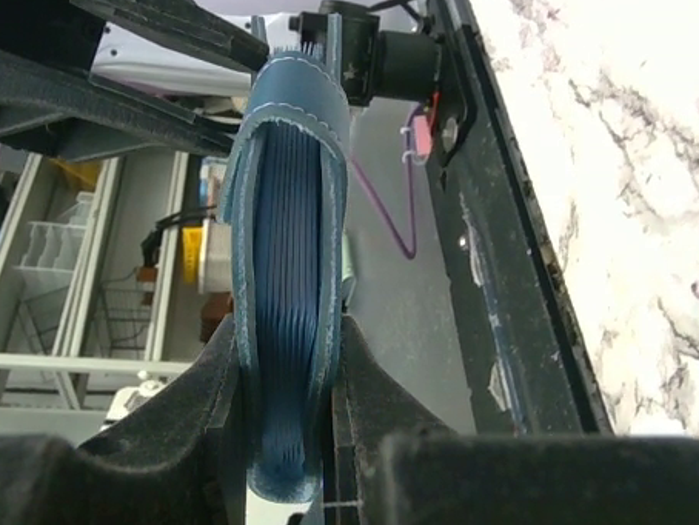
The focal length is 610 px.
The spot at pixel (x=60, y=190): how much farther than the spot at pixel (x=428, y=348)? approximately 2131 millimetres
Which is farther out, the spot at pixel (x=359, y=399) or the spot at pixel (x=347, y=264)? the spot at pixel (x=347, y=264)
Which of the spot at pixel (x=40, y=173) and the spot at pixel (x=54, y=13) is the camera farther from? the spot at pixel (x=40, y=173)
How far back from the lens is the spot at pixel (x=216, y=314)? approximately 2556 millimetres
Compute the norm of the vector from the spot at pixel (x=216, y=314) to the spot at pixel (x=347, y=264). approximately 1715 millimetres
If I drew a straight line from the spot at pixel (x=60, y=190) to the spot at pixel (x=54, y=13), how long would it be? approximately 2834 millimetres
